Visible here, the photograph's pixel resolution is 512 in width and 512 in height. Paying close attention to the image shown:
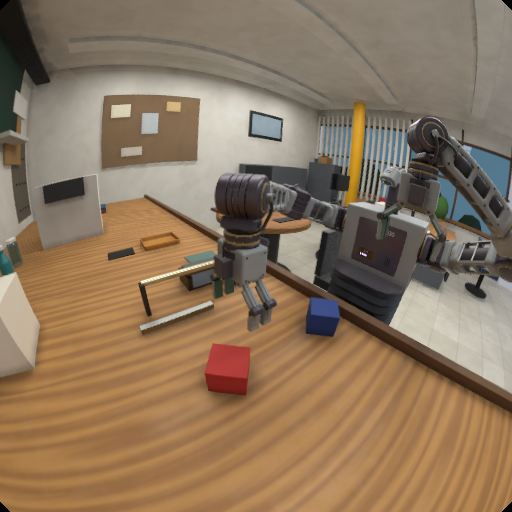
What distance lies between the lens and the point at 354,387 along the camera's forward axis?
43.0cm

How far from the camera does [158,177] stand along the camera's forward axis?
321.1 centimetres

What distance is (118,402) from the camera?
340 millimetres

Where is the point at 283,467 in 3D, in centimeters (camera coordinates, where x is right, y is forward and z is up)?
(5.2, 26.0, -39.8)

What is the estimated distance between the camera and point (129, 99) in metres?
2.292

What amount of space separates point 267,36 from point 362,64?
4.463 ft

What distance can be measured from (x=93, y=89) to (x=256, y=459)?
13.493 feet

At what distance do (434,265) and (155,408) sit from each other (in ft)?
3.117

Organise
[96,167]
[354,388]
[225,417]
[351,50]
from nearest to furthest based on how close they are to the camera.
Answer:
[225,417] < [354,388] < [351,50] < [96,167]

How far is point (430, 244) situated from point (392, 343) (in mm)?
399

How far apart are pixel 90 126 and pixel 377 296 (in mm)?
3875

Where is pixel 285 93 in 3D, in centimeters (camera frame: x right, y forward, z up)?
(68.5, 394.0, 377.1)

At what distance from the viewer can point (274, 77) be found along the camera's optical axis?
2928 millimetres

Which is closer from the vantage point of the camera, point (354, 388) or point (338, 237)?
point (354, 388)

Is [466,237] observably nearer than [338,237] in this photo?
No

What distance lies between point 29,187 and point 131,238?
2742 millimetres

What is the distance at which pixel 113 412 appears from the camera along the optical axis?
1.025ft

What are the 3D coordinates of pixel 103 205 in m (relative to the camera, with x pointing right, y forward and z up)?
(-1.757, 1.984, 0.582)

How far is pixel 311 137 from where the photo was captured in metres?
5.196

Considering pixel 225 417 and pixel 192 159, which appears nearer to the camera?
pixel 225 417

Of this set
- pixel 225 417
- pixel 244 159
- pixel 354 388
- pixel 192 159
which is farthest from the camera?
pixel 244 159

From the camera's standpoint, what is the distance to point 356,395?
1.337 ft

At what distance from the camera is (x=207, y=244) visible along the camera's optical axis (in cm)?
122.5
